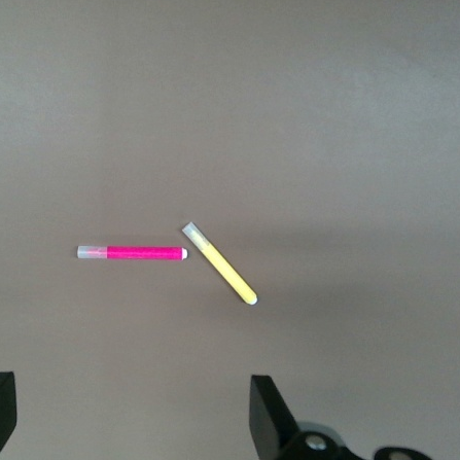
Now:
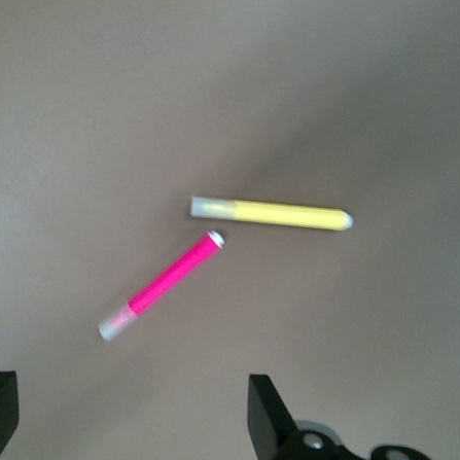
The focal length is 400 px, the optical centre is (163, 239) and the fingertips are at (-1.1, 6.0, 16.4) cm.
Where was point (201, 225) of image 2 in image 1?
[181, 240]
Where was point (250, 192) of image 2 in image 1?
[220, 245]
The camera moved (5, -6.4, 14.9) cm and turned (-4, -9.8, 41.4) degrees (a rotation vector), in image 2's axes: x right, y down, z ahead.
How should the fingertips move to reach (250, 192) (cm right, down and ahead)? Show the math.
Same point in image 1: (220, 245)
Lens distortion: small
Corrected for the turn = (220, 245) rotated by (4, 9.8, -41.4) degrees = (266, 154)
Parallax in y = 154 − 192 = -38 px
Pixels from centre = 154 − 239 = -85 px
Depth = (focal length × move down − pixels from centre × move ahead) ÷ parallax = (400 × (-6.4) − (-85) × 14.9) ÷ (-38) = (-2560 − (-1266.5)) ÷ (-38) = -1293.5 ÷ (-38) = 34.0 cm
Right of the camera = (x − centre x) × depth ÷ focal length = (250 − 163) × 34.0 ÷ 400 = 7.4 cm
Down from the camera = (y − centre y) × depth ÷ focal length = (192 − 239) × 34.0 ÷ 400 = -4.0 cm
From the fingertips = (right, down, depth) − fingertips = (7.4, -4.0, 34.0) − (-1.1, 6.0, 16.4) = (8.5, -10.0, 17.6) cm
Would the fingertips close on that exact spot? no
